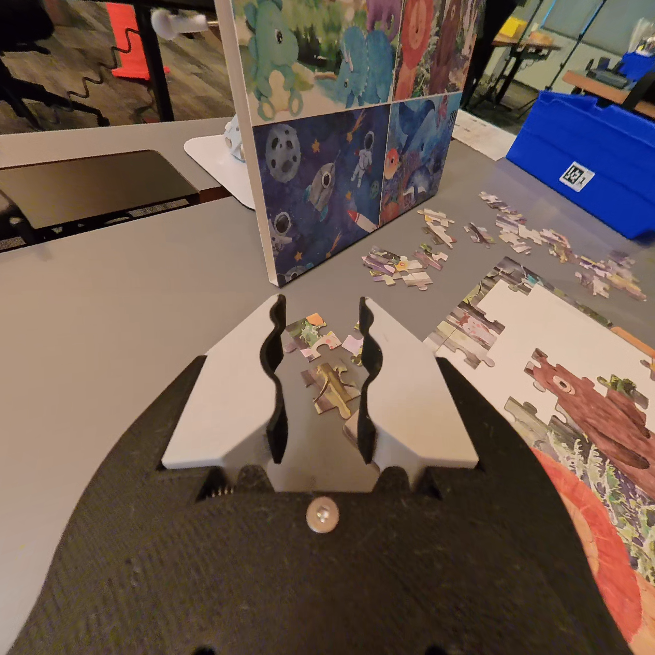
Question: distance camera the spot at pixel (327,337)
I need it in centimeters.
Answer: 21.2

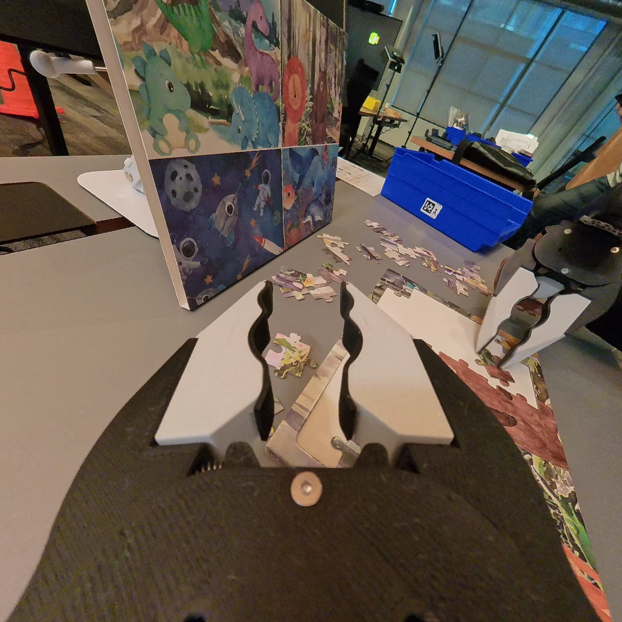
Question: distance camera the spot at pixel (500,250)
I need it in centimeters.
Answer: 61.4

